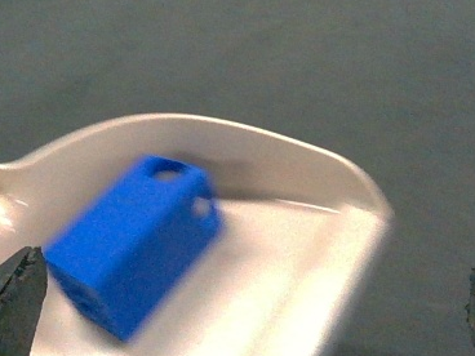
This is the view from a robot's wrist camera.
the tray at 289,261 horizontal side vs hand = right
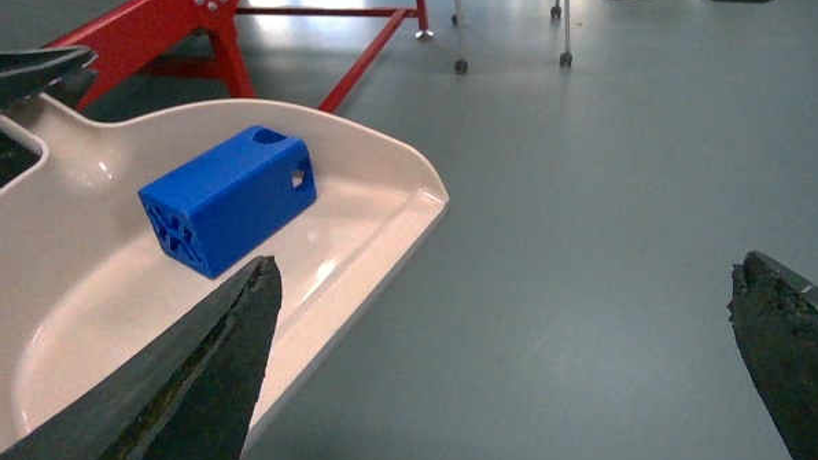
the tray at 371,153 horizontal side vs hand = left
